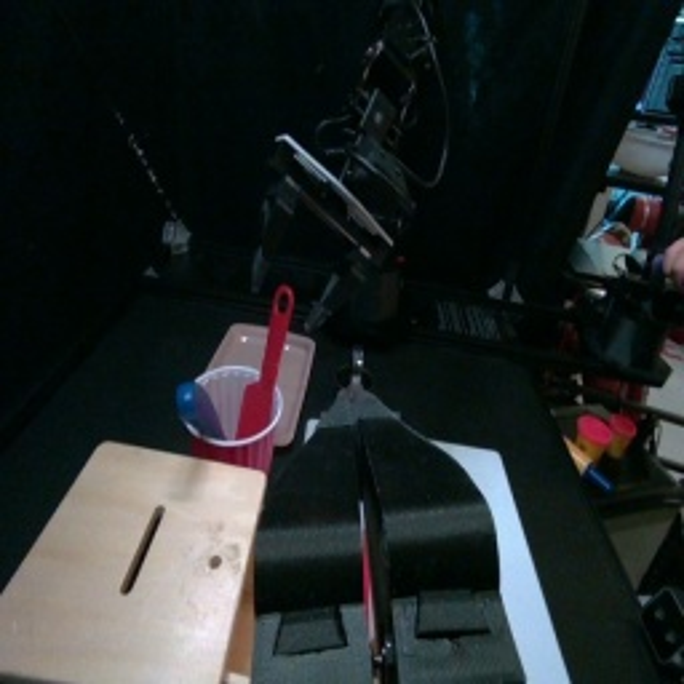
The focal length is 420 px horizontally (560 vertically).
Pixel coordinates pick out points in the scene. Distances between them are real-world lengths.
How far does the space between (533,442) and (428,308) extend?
301 millimetres

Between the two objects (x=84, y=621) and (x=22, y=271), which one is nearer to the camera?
(x=84, y=621)

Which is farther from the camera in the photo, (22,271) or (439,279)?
(439,279)

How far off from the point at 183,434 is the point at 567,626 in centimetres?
44.9

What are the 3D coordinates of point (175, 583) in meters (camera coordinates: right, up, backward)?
(-0.112, -0.119, -0.276)

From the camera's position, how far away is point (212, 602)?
0.271 meters

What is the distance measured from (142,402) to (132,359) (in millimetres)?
82

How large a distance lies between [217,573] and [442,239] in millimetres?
705

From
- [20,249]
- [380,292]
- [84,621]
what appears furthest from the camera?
[380,292]

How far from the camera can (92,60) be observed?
605mm

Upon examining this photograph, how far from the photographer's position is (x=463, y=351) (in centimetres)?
70.9

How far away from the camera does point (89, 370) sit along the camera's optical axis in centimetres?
58.1

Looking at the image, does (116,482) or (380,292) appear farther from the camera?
(380,292)

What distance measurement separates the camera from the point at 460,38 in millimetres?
733

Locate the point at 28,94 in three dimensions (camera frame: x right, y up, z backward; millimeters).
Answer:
(-387, 231, -510)

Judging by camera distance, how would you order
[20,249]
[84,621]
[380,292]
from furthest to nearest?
[380,292], [20,249], [84,621]

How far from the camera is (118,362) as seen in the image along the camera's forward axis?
0.601 metres

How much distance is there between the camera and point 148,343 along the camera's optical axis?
641mm

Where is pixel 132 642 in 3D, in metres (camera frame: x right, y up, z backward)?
(-0.127, -0.135, -0.250)

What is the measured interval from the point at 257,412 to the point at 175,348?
0.886 feet

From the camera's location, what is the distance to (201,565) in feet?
0.942

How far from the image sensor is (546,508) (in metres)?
0.494

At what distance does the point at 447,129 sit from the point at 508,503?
514 millimetres
